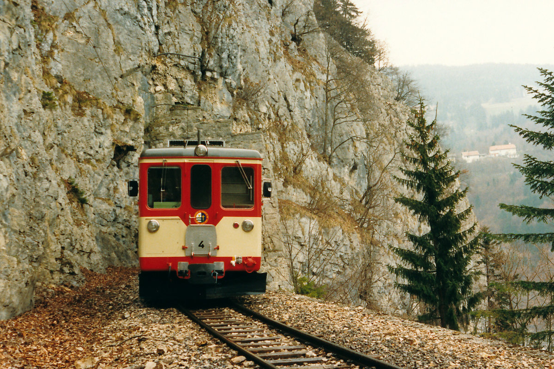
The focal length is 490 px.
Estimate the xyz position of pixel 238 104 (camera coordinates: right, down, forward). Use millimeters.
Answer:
(-2091, -4385, 26750)

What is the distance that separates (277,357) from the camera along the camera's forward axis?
244 inches

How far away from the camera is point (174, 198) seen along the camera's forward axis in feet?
31.6

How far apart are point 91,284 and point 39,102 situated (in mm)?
4902

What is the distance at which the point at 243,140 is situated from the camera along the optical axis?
1834 cm

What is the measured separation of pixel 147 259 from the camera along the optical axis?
938cm

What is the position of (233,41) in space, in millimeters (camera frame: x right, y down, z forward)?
(-2316, -7654, 26141)

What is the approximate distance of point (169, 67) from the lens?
74.0ft

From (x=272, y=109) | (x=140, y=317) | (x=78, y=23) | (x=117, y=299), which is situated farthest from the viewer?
(x=272, y=109)

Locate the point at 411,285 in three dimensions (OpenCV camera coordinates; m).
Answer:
(4.79, 3.59, 17.39)

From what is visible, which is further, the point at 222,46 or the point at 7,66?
the point at 222,46

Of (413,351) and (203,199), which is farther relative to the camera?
(203,199)

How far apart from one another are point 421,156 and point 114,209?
1124 centimetres

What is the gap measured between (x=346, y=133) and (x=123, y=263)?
79.0 ft

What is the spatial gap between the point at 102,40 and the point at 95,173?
206 inches

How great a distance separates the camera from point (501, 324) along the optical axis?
69.1ft

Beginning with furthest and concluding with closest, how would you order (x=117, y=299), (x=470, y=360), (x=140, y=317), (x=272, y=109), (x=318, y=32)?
(x=318, y=32) > (x=272, y=109) > (x=117, y=299) > (x=140, y=317) > (x=470, y=360)

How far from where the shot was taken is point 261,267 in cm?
1545

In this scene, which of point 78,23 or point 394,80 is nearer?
point 78,23

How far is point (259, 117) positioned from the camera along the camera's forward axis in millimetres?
28484

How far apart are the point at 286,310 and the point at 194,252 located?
2124 mm

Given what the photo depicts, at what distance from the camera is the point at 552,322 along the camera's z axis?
22484mm

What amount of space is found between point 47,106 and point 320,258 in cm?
1645
